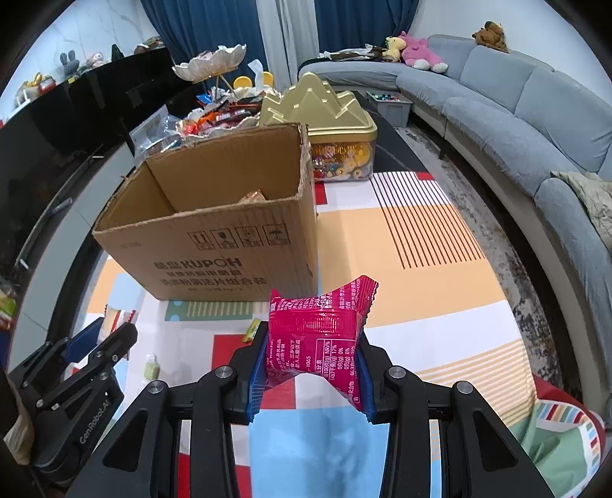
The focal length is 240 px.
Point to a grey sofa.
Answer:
(516,115)

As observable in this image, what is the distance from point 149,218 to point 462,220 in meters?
0.479

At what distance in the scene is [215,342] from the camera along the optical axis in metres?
0.253

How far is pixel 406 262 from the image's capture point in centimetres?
29.0

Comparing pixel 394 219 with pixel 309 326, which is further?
pixel 394 219

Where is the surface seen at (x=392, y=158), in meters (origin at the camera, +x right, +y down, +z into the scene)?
(0.175, -0.221, 0.441)

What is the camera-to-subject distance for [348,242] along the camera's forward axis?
12.56 inches

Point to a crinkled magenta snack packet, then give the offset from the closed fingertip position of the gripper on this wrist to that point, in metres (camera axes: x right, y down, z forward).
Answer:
[318,330], offset (0.002, -0.008, -0.031)

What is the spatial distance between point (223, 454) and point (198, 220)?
15.6 centimetres

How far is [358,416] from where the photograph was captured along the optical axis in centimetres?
19.2

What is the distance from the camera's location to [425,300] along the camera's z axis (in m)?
0.256

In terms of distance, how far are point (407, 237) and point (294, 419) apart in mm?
272

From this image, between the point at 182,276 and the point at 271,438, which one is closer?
the point at 271,438

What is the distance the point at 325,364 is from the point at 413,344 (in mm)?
178

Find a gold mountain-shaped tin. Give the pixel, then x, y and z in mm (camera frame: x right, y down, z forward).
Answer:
[325, 115], at (25, -229, 312)

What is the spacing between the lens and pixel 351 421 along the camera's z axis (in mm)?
189

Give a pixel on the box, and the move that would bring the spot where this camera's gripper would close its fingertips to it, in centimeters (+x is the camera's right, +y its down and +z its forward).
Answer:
[214, 245], offset (-8.1, -5.2, 5.7)

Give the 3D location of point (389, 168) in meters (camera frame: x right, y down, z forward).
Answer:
(0.158, -0.188, 0.419)

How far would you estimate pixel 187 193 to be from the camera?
30.9cm

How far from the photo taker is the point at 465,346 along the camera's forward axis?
21.4 centimetres

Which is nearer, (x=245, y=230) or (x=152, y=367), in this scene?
(x=245, y=230)
